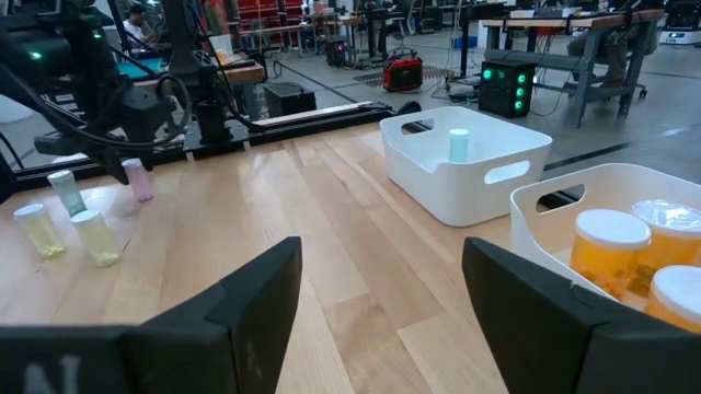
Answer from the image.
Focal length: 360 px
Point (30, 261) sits 0.412m from the camera.
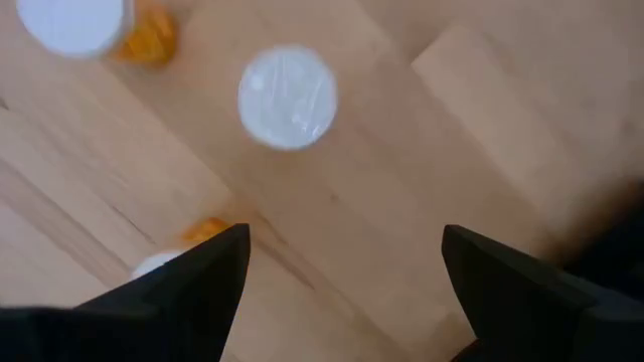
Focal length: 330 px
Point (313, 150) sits 0.218m from the camera.
